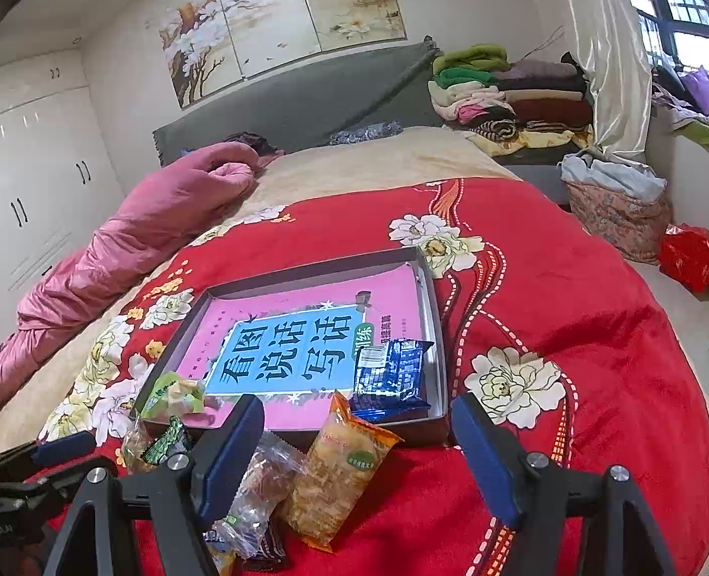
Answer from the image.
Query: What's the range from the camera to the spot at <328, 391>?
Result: 25.0 centimeters
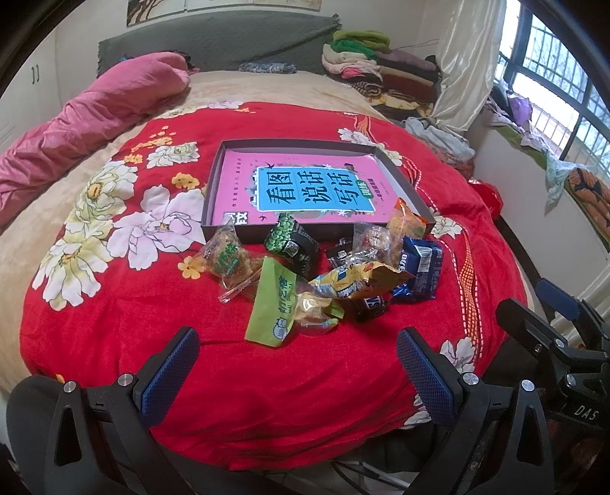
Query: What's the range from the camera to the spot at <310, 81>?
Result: 110.4 centimeters
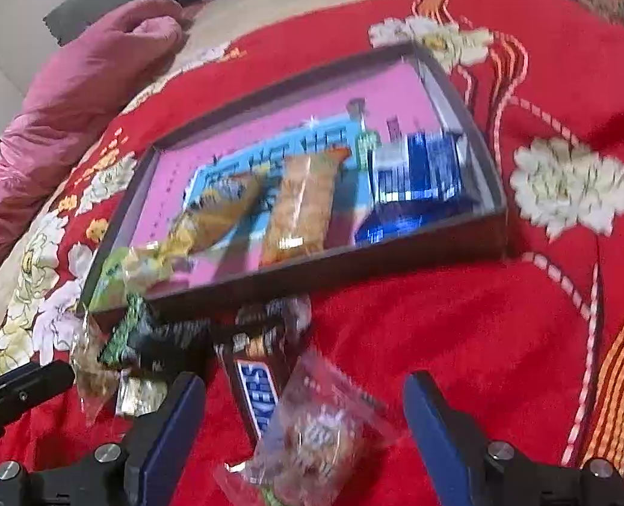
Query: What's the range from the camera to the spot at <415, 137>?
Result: 20.6 centimeters
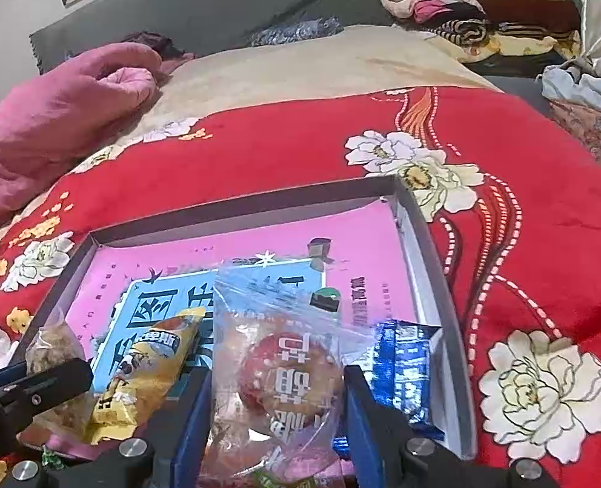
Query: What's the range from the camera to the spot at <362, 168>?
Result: 37.7 centimeters
